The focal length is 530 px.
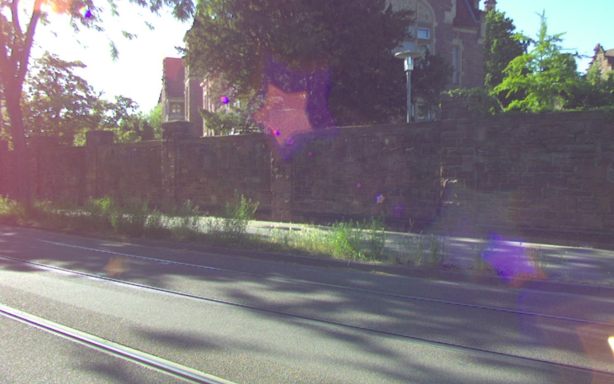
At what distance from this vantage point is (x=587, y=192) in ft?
29.2

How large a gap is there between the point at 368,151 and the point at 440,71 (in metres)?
9.14

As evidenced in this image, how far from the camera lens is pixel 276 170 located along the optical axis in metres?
13.5

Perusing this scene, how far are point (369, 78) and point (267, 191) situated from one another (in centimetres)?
921

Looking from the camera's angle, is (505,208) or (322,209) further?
(322,209)

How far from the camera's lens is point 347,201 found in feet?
40.0

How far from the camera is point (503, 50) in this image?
6078 cm

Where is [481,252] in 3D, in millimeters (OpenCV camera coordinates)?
(2844, 959, 8594)

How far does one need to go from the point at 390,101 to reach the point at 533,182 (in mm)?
13343

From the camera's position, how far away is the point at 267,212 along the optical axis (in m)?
13.8

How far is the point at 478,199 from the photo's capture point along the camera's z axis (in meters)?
10.2

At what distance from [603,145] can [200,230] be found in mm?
7735

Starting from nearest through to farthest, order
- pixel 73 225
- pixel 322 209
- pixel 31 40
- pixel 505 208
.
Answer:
pixel 505 208
pixel 322 209
pixel 73 225
pixel 31 40

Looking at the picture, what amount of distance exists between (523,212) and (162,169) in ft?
36.3

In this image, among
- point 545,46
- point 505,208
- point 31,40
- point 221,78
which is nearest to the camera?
point 505,208

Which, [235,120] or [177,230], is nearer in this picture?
[177,230]

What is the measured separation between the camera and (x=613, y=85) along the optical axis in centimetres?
6735

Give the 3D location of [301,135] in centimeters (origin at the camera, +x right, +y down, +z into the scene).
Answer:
(-13, -136, 1304)

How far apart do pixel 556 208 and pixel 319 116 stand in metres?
11.8

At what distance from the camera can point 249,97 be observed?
67.2 ft

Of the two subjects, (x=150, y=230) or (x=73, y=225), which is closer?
(x=150, y=230)

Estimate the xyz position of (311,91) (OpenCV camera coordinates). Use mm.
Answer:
(178, -3974, 21249)

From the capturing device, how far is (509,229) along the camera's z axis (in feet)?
31.9
